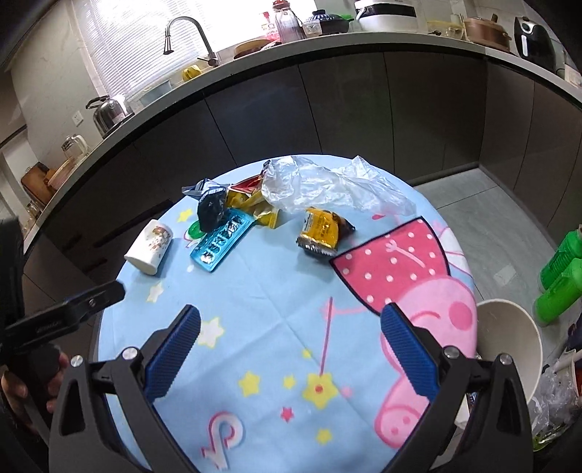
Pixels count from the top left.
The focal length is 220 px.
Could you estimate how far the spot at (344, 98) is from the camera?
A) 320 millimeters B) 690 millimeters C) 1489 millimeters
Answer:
B
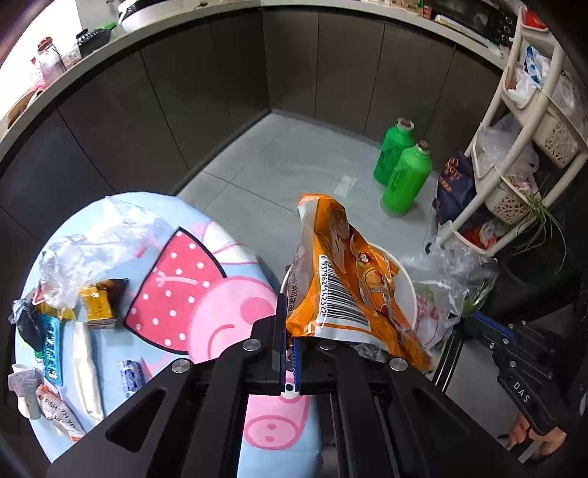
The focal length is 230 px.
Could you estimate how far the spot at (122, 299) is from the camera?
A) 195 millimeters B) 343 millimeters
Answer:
A
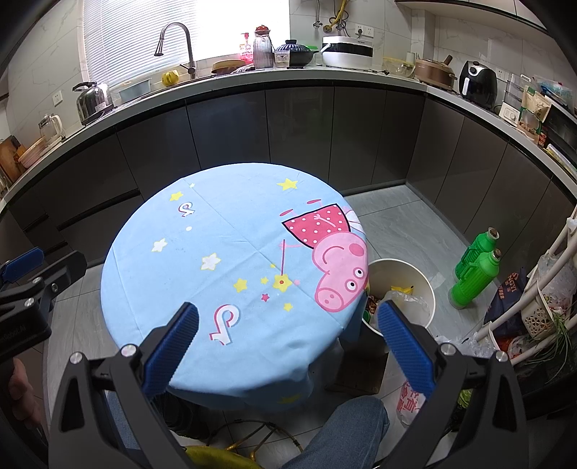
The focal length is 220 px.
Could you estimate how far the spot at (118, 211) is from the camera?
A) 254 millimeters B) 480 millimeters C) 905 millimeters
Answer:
C
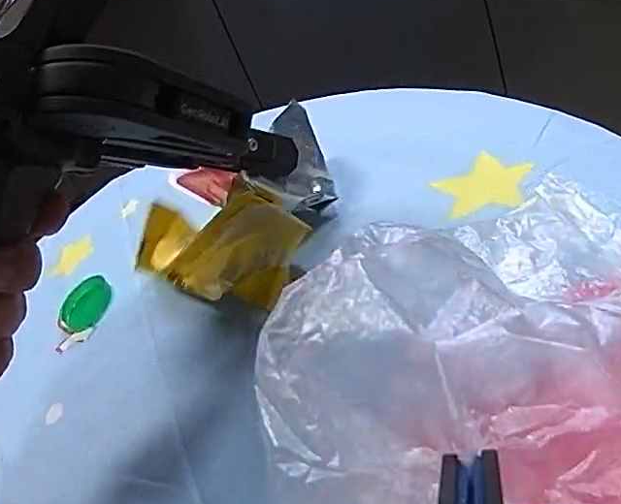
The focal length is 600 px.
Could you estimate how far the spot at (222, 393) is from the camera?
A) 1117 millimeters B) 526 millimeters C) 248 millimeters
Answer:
C
